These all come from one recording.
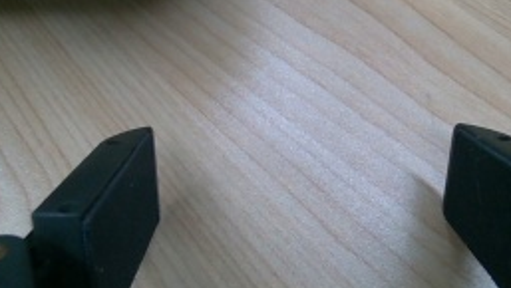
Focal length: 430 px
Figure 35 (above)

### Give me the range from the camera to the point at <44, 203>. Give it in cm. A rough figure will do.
That's 6 cm.

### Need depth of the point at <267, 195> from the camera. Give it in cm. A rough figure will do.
Somewhere near 11 cm.

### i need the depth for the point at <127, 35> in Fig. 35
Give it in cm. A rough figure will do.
It's about 13 cm away.

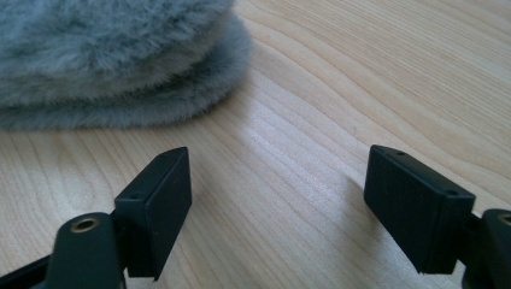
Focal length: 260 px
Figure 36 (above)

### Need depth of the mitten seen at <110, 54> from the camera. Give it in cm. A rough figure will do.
Roughly 10 cm from the viewpoint.

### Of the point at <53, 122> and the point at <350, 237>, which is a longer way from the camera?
I think the point at <53, 122>.

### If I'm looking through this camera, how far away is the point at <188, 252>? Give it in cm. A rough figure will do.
It's roughly 9 cm from the lens.

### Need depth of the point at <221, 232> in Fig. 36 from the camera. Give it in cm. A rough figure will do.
Depth: 10 cm.

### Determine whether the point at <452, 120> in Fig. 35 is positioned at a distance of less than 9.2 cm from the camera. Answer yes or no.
No.

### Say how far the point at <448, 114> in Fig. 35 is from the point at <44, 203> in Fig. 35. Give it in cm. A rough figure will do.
My estimate is 10 cm.

